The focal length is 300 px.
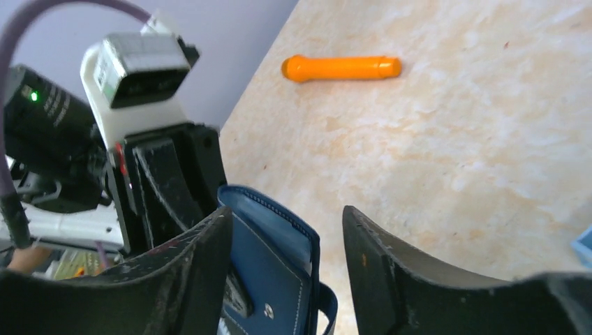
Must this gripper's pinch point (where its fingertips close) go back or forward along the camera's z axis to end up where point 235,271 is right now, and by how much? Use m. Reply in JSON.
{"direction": "forward", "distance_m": 0.031}

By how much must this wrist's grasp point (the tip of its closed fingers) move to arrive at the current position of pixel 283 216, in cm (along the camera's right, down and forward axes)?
(-0.3, 0.4, 0.9)

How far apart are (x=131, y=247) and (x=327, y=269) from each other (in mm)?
255

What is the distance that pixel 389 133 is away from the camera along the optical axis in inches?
15.89

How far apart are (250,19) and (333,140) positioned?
422 millimetres

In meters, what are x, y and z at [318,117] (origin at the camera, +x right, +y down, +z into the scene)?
(0.038, -0.088, 0.511)

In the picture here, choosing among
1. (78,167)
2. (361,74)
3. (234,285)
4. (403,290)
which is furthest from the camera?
(361,74)

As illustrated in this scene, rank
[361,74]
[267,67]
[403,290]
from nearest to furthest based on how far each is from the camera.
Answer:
1. [403,290]
2. [361,74]
3. [267,67]

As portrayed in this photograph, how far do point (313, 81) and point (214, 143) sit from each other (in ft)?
1.255

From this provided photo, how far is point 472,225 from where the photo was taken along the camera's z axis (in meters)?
0.298

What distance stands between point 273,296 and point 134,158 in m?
0.113

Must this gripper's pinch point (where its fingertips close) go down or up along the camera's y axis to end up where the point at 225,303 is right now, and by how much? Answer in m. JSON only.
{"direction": "down", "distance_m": 0.065}

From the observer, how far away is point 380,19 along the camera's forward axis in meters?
0.491

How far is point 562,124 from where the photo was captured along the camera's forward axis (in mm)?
277

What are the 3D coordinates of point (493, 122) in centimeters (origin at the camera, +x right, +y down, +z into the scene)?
(21.0, -5.0, 31.9)

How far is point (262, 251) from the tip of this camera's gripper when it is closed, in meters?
0.028

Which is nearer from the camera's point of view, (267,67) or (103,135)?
(103,135)

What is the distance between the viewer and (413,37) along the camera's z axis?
432 millimetres

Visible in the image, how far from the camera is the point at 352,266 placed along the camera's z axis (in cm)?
12.2

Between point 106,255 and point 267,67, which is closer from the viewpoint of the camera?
point 106,255

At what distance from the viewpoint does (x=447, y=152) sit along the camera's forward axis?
0.341 meters

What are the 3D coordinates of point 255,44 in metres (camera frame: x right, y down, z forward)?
(-0.100, -0.306, 0.736)

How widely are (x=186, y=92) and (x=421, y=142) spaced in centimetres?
54.9

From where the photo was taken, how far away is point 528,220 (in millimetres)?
269

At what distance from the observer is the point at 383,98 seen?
430 mm

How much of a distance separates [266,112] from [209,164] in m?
0.433

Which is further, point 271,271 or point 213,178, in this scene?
point 213,178
